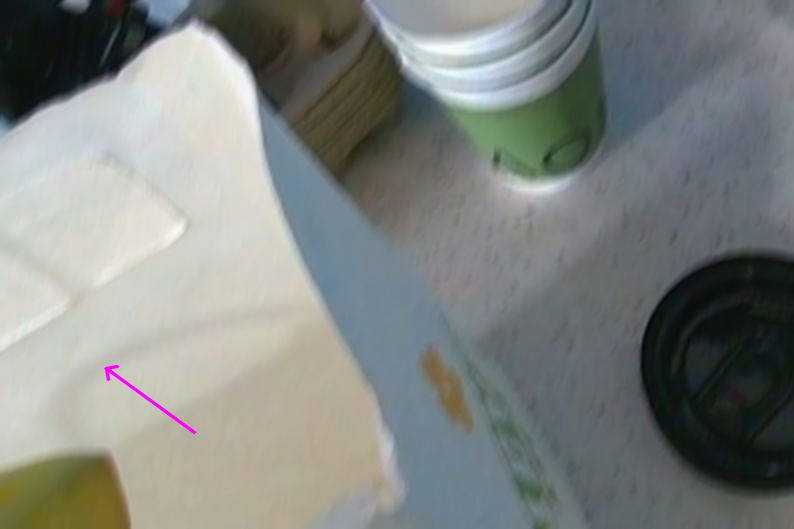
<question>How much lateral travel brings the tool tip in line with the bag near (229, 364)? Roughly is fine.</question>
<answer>Left by 0.08 m.</answer>
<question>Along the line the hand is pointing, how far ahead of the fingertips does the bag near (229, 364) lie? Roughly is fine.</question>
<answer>0.14 m.</answer>
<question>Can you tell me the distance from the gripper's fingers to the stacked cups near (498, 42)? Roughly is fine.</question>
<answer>0.25 m.</answer>
